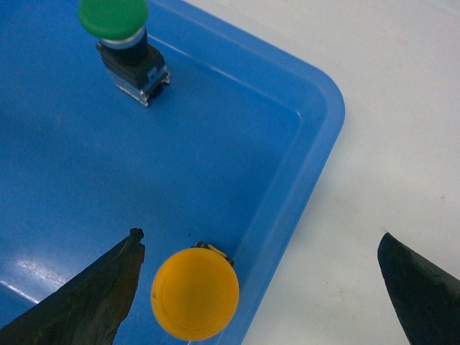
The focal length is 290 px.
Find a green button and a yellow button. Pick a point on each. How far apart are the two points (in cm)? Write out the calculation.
Green button: at (109, 19), depth ≈ 15.7 cm
Yellow button: at (195, 289), depth ≈ 12.3 cm
Offset in the image plane ≈ 14.3 cm
Depth offset = 15.7 − 12.3 = 3.4 cm
Total distance = √(offset in the image plane² + depth offset²) = √(14.3² + 3.4²) = 14.7 cm
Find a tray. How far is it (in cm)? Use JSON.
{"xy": [218, 164], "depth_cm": 21.7}
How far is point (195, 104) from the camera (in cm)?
22.8
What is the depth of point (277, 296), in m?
0.20
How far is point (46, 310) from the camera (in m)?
0.07
